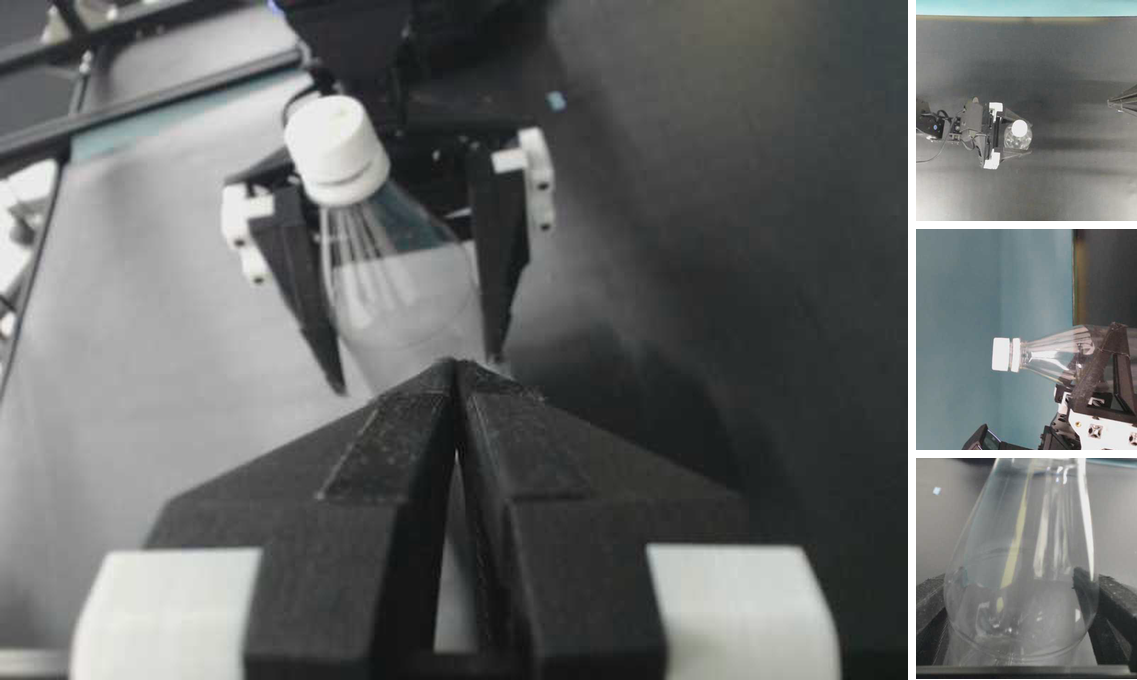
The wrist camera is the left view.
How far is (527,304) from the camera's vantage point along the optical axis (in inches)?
20.76

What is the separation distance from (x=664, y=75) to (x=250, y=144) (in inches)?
12.71

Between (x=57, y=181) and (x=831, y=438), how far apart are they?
2.160ft

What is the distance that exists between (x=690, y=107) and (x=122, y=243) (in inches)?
16.65

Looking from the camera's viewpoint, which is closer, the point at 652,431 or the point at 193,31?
the point at 652,431

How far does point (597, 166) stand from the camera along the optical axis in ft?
1.92

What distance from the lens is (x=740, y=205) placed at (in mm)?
526

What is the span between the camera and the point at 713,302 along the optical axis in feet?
1.59

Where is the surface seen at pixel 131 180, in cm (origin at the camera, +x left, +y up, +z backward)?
(26.0, 14.2, -75.5)

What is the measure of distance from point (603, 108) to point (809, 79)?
0.426ft

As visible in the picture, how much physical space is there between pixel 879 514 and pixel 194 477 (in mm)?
350

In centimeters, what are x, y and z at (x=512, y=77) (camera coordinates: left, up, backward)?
(-4.8, 20.4, -68.0)

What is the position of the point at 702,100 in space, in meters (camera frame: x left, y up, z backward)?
(-0.164, 0.163, -0.595)

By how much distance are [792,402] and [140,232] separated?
0.49 metres

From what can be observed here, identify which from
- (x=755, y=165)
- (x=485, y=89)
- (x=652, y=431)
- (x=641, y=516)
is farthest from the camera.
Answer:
(x=485, y=89)

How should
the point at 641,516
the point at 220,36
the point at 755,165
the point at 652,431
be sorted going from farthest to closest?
the point at 220,36 → the point at 755,165 → the point at 652,431 → the point at 641,516

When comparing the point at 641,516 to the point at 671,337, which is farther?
the point at 671,337

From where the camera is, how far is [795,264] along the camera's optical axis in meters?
0.49

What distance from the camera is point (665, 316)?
0.49 meters

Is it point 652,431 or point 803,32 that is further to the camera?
point 803,32

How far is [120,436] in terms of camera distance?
56.1 cm

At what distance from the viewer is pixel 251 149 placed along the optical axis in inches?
28.67

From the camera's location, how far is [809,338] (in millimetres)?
453
